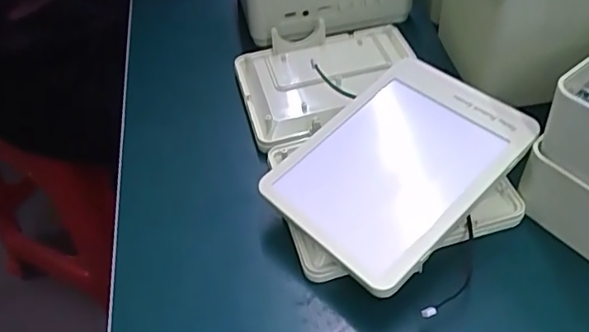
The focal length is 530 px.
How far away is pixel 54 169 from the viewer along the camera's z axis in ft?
2.590

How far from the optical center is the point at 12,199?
3.094 ft

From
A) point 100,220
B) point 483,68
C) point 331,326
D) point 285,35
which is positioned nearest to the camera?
point 331,326

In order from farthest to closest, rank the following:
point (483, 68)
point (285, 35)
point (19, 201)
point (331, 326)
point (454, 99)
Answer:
point (19, 201) > point (285, 35) > point (483, 68) > point (454, 99) > point (331, 326)

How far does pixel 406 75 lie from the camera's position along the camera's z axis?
33.5cm

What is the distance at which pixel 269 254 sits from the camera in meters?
0.321

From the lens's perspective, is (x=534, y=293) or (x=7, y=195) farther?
(x=7, y=195)

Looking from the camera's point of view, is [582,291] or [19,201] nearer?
[582,291]

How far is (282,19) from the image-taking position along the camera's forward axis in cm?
41.1

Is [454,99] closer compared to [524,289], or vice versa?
[524,289]

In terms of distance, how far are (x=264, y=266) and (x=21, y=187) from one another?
0.745m

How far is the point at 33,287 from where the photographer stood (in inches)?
41.74

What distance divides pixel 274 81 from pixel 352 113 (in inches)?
2.85

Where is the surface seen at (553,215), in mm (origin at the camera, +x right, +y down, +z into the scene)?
(148, 28, 300)

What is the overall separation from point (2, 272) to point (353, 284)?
3.318 ft

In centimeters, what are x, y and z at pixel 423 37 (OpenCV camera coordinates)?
(10.6, -10.5, 43.2)

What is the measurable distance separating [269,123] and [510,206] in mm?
159

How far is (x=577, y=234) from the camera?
292 mm

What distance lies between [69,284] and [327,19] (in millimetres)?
833

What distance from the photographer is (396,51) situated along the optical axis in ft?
1.295

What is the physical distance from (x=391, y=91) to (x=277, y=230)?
112 mm

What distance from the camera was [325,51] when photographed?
15.75 inches

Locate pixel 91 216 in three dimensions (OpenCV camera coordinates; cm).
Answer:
(-33.2, 8.3, 86.0)
